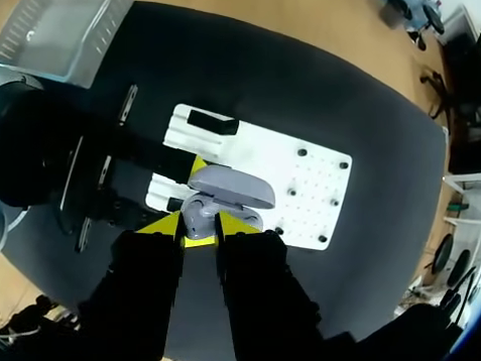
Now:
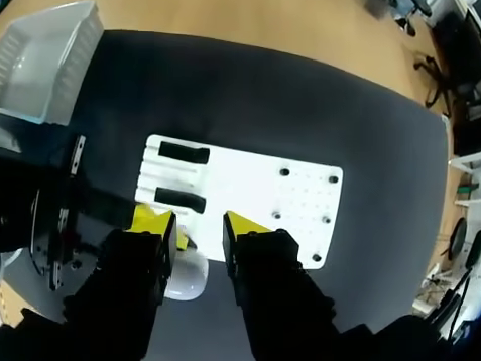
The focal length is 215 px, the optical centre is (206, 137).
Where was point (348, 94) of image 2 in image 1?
[362, 90]
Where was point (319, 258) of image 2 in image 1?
[324, 239]
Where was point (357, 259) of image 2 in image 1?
[357, 246]
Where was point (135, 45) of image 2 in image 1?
[167, 18]
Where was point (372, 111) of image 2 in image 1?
[382, 109]
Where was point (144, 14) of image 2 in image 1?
out of view
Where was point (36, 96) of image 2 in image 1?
[60, 55]
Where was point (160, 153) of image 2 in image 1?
[189, 121]
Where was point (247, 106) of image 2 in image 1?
[272, 87]
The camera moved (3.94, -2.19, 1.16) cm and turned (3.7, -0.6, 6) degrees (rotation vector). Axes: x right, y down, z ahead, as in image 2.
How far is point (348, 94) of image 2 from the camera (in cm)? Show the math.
Match in image 1: (362, 90)
Lens distortion: too large to triangulate
Depth ≈ 30.6 cm
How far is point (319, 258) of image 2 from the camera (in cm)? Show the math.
Match in image 1: (324, 239)
Lens distortion: too large to triangulate
Depth ≈ 24.6 cm
